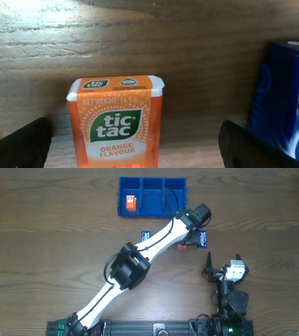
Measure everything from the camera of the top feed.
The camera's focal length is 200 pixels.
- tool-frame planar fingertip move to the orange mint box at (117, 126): 0.2 inches left; 0.5 inches up
